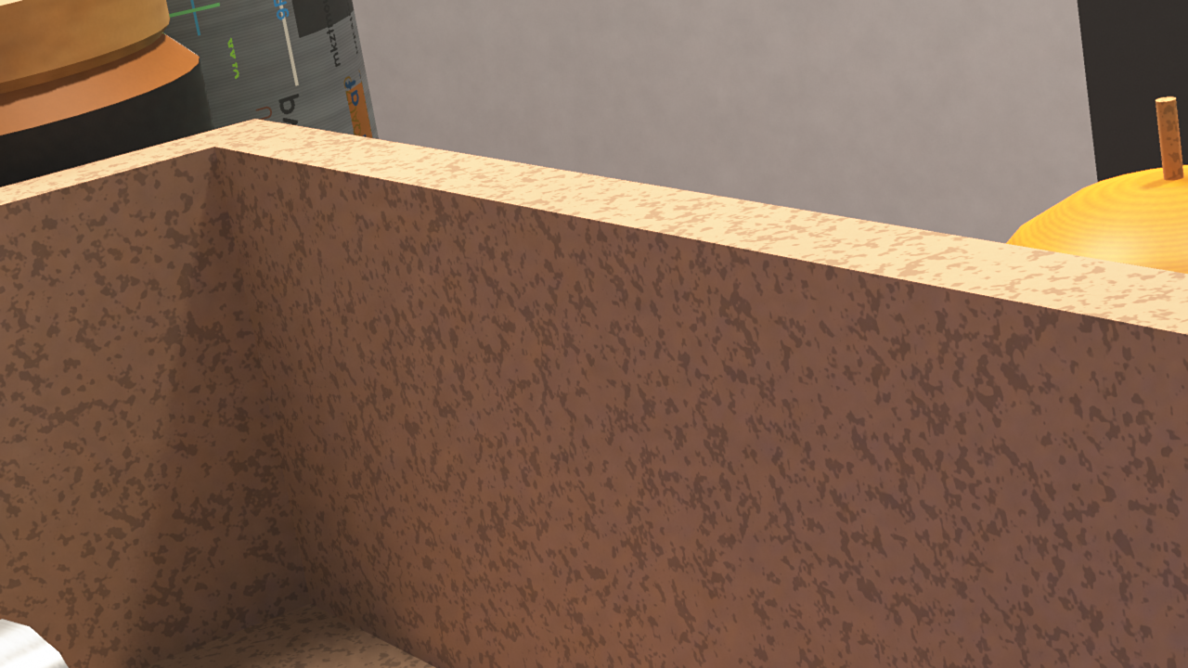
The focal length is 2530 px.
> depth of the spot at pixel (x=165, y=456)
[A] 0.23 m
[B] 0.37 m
B
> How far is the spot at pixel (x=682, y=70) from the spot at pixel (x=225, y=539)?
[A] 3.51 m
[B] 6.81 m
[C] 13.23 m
A
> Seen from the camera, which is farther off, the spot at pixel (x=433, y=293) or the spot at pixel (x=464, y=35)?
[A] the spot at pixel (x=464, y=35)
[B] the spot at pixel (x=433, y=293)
A
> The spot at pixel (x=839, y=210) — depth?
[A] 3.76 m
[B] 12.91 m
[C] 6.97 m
A
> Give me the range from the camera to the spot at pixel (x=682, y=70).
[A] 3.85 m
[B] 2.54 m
A
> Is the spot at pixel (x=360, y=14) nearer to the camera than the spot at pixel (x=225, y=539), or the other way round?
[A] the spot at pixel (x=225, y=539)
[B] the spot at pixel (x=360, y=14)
A
